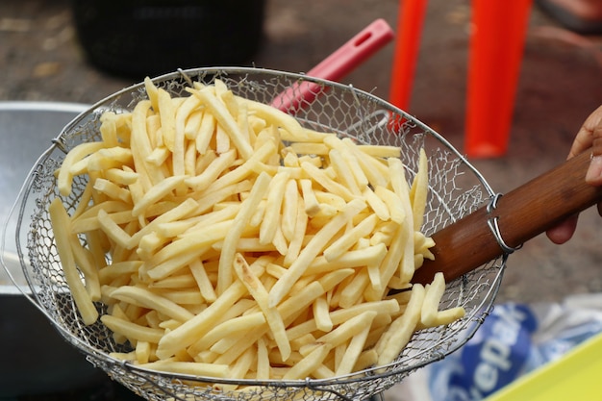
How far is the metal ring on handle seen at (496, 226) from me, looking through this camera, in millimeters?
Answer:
771 mm
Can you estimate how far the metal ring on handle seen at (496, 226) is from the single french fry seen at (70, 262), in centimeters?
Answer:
27.7 cm
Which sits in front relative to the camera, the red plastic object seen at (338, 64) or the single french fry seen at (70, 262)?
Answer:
The single french fry
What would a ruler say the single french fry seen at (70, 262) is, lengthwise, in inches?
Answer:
3.2 in
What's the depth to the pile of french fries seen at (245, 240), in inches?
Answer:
28.6 in
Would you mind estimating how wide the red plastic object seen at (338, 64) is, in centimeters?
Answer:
1.9 cm
